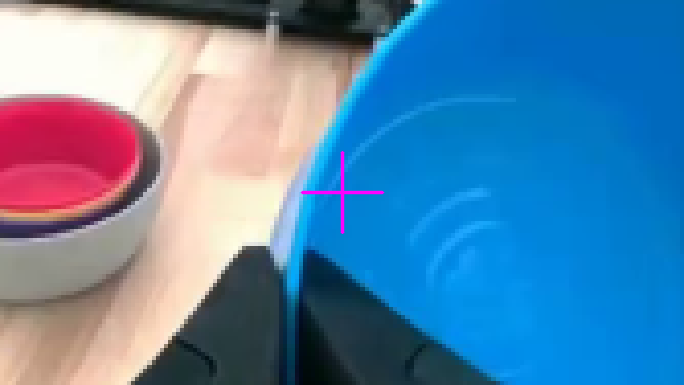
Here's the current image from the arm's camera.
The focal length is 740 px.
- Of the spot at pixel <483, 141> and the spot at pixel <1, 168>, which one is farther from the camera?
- The spot at pixel <1, 168>.
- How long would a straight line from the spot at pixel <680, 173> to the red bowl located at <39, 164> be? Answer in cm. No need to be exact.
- 41 cm.
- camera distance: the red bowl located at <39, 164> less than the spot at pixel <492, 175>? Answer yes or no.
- No.
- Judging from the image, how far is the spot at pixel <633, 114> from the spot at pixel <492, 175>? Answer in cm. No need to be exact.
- 3 cm.
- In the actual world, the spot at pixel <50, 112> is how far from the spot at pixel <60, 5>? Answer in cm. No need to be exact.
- 37 cm.
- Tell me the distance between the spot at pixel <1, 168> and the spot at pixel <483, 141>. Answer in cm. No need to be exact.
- 39 cm.
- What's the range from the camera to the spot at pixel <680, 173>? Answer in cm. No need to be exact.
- 16 cm.
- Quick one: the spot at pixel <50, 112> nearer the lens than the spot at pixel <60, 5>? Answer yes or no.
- Yes.
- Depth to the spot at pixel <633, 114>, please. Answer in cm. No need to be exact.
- 15 cm.
